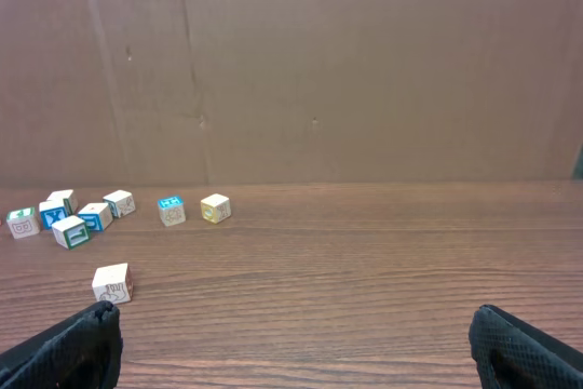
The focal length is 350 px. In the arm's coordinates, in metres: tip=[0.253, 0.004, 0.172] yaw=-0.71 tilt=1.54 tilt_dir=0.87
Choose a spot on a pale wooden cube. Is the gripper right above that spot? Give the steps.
Pale wooden cube: pixel (216, 211)
Going straight down, the gripper lands: below the image
Error right in the image ~ -0.132 m
Error up in the image ~ 0.370 m
Image right, in the arm's axes = (cos(yaw), sin(yaw)) = (cos(-0.71), sin(-0.71)) = (0.758, -0.652)
Image up, in the arm's axes = (-sin(yaw), cos(yaw)) = (0.652, 0.758)
Move = error right * image right + error up * image up = -0.132 * (0.758, -0.652) + 0.370 * (0.652, 0.758) = (0.141, 0.367) m
Goal = tip + move = (0.253, 0.004) + (0.141, 0.367) = (0.394, 0.371) m
Length of the move = sqrt(0.141**2 + 0.367**2) = 0.393 m
Lined up (within 0.02 m)? 0.393 >= 0.02, so no
